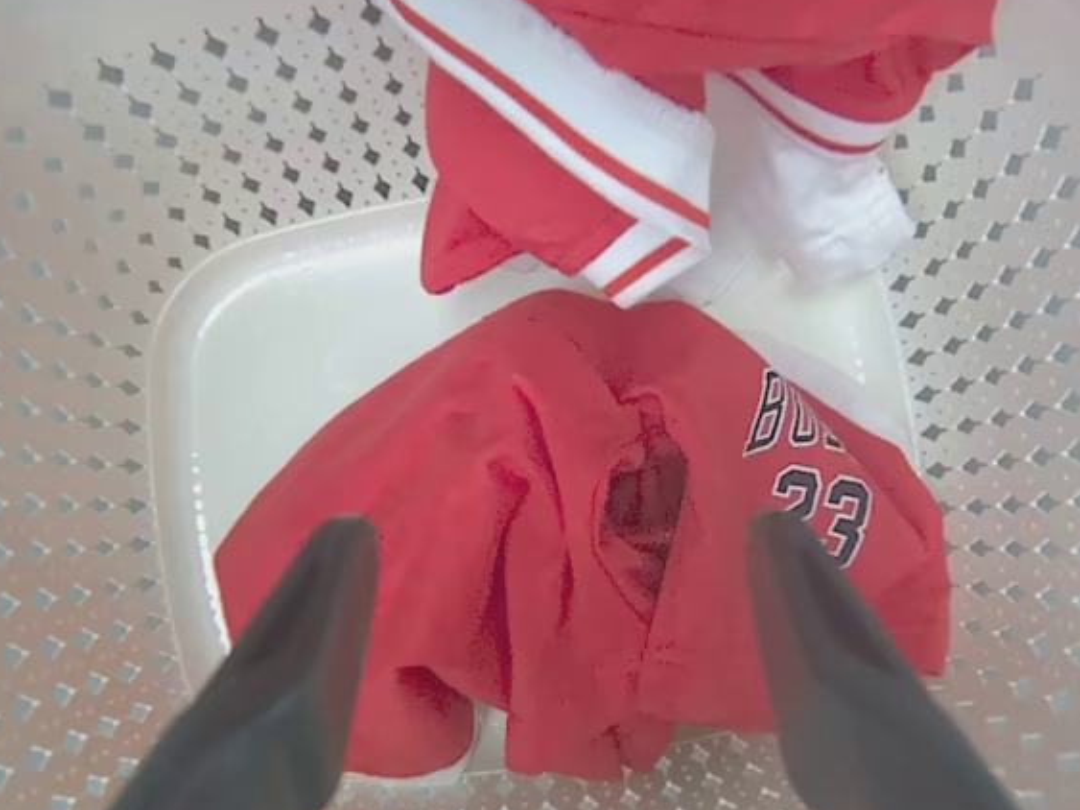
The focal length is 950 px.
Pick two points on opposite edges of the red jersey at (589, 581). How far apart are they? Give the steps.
Actual span ≈ 14.0 cm
Edges: (498, 309), (651, 766)
Span in pixels = √((651 − 498)² + (766 − 309)²) = 482 px
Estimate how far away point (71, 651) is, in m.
0.257
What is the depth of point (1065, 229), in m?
0.230
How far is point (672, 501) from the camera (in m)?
0.241
